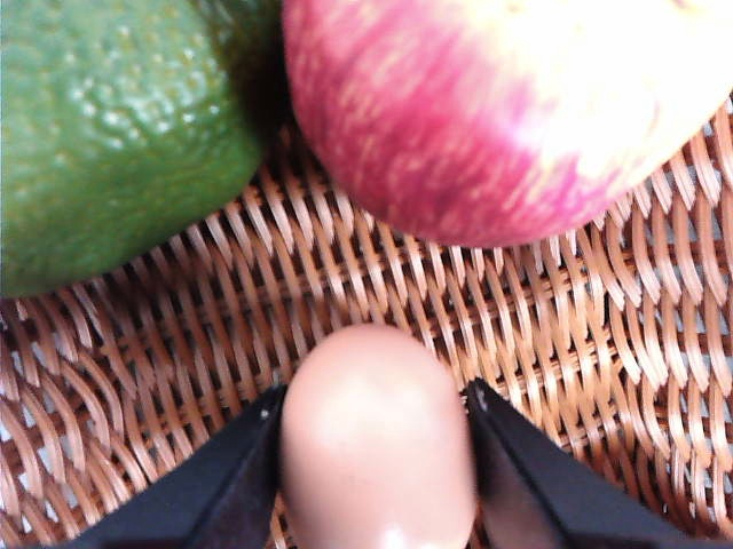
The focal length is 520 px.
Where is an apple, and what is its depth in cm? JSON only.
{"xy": [515, 114], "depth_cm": 6.2}
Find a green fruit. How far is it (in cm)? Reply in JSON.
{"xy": [116, 137], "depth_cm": 7.9}
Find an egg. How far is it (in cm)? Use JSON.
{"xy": [378, 435], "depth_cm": 9.9}
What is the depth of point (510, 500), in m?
0.10
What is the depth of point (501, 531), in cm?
10.4
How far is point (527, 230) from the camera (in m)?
0.08
